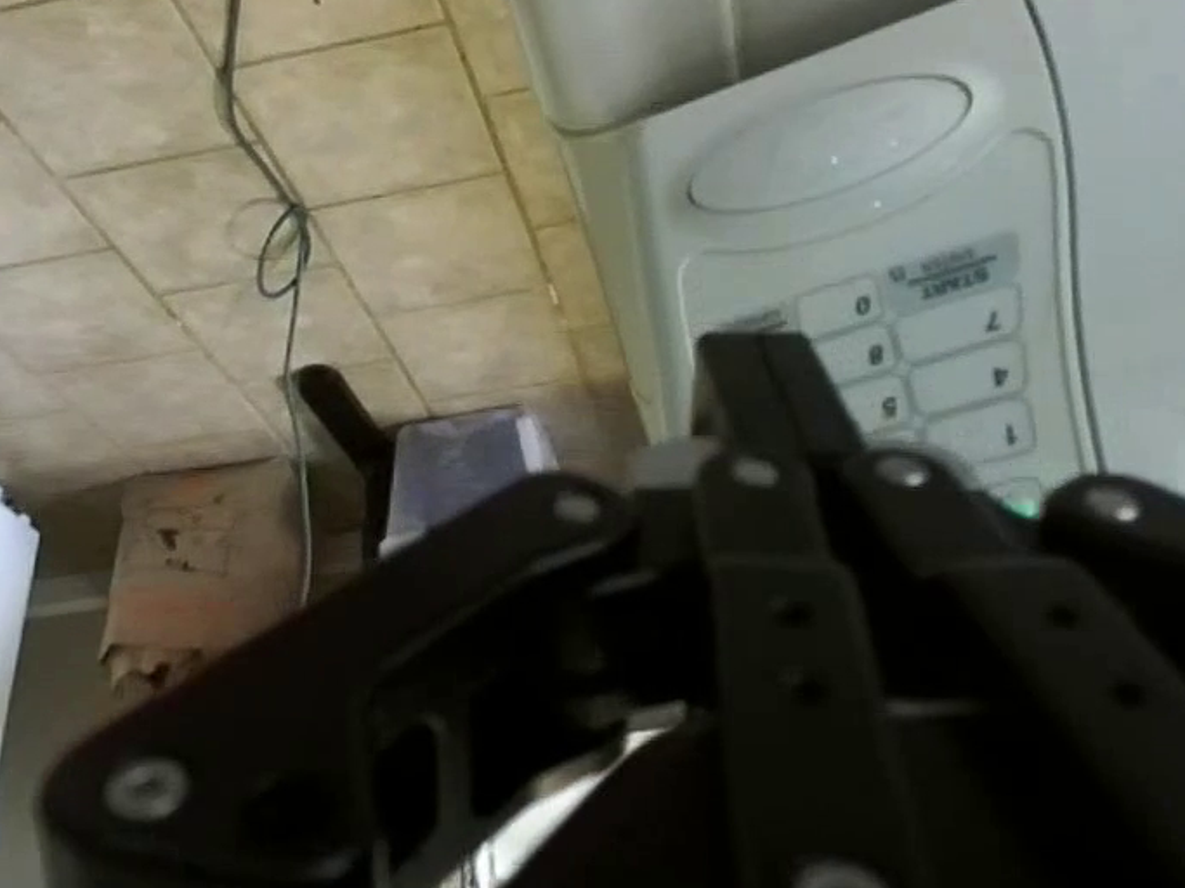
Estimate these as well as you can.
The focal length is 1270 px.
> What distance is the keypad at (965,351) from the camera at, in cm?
24.8 cm.
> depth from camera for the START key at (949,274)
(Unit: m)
0.256 m.
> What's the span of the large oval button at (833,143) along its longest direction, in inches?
2.5 in.
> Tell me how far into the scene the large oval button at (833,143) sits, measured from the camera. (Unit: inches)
11.0 in.
